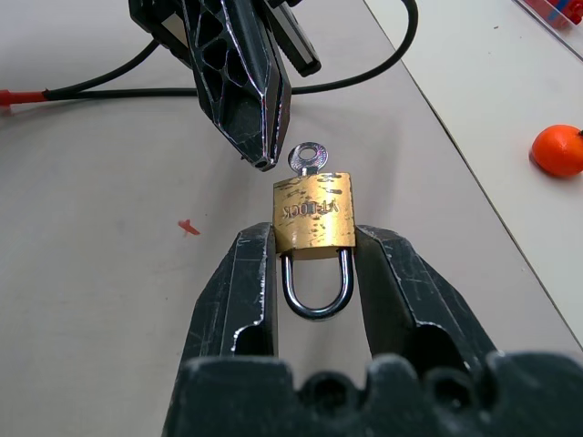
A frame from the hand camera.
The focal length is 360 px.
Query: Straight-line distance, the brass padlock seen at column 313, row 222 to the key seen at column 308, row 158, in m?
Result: That's roughly 0.029 m.
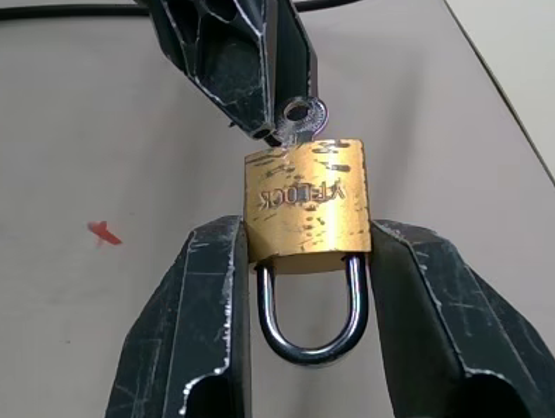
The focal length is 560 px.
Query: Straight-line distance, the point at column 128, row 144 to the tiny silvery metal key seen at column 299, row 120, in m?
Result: That's roughly 0.139 m.
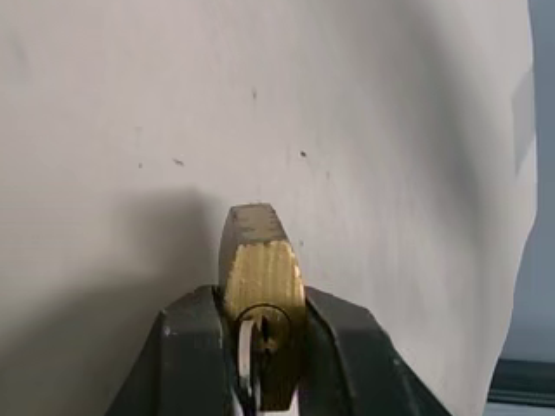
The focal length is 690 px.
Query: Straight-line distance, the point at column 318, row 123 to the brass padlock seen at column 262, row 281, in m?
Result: That's roughly 0.065 m.
